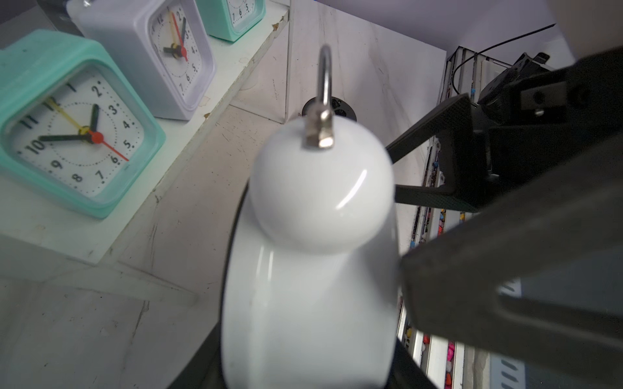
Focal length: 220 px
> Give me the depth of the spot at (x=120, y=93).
approximately 0.114 meters
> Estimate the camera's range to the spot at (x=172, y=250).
approximately 0.272 meters
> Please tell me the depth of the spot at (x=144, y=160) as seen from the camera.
approximately 0.136 meters
